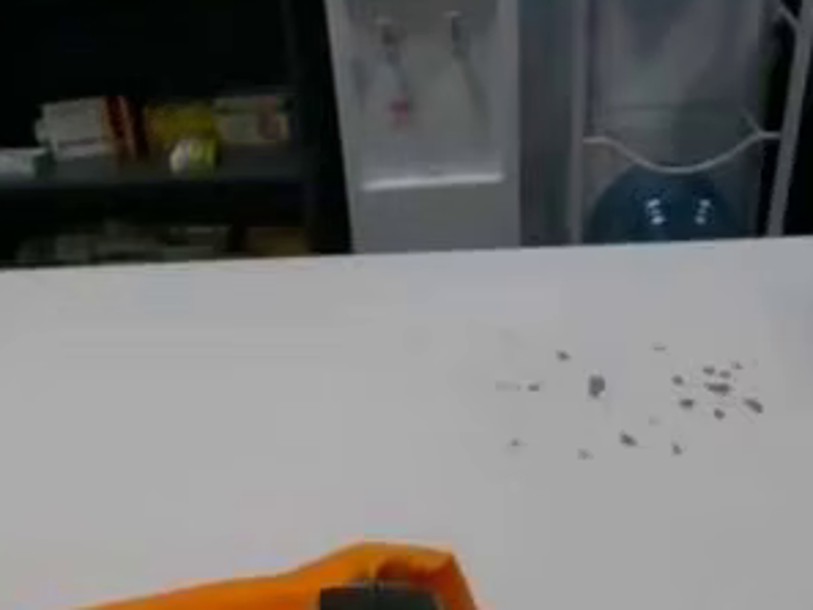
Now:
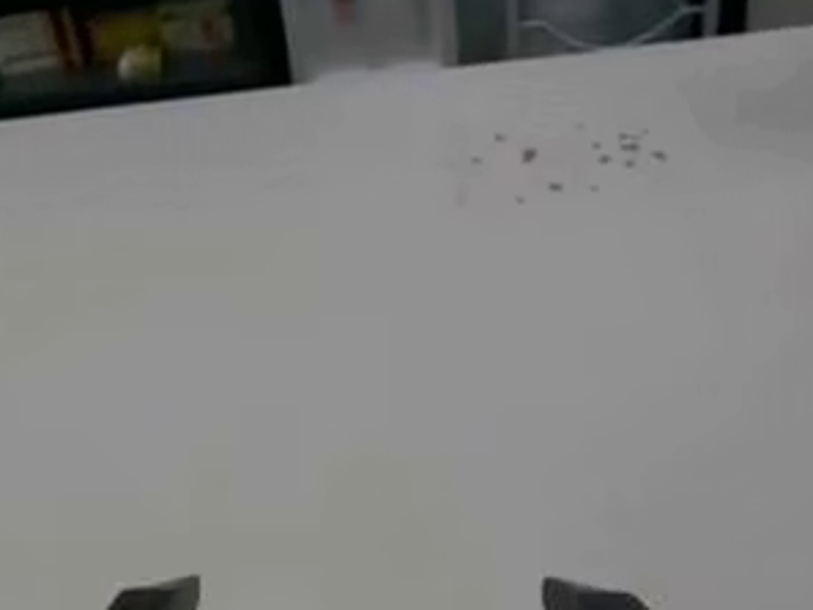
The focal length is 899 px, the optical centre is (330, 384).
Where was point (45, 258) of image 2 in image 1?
[27, 472]
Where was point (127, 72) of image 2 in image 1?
[179, 164]
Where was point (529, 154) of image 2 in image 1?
[598, 384]
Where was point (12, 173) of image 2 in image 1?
[13, 342]
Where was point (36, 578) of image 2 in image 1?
out of view
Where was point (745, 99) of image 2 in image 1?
out of view
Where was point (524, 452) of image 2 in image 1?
out of view
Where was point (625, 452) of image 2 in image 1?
out of view
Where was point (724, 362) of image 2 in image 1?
out of view
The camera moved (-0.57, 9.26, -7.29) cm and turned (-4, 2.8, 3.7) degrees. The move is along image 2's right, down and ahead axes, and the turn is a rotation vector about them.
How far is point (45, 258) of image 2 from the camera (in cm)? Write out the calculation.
Same point in image 1: (27, 472)
Lens distortion: small
Without the rotation = (27, 472) rotated by (4, -2.8, -3.7) degrees = (-17, 431)
Shift in y = 431 - 258 = 173 px
Pixels from centre = 431 - 384 = 47 px
Depth = (focal length · move down - pixels from centre · move ahead) / shift = (899 · 9.26 - 47 · (-7.29)) / 173 = (8324.74 - (-342.63)) / 173 = 8667.37 / 173 = 50.1 cm
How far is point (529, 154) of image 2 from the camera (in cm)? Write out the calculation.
Same point in image 1: (598, 384)
Lens distortion: small
Without the rotation = (598, 384) rotated by (4, -2.8, -3.7) degrees = (549, 306)
Shift in y = 306 - 154 = 152 px
Pixels from centre = 306 - 384 = -78 px
Depth = (focal length · move down - pixels from centre · move ahead) / shift = (899 · 9.26 - (-78) · (-7.29)) / 152 = (8324.74 - 568.62) / 152 = 7756.12 / 152 = 51.0 cm
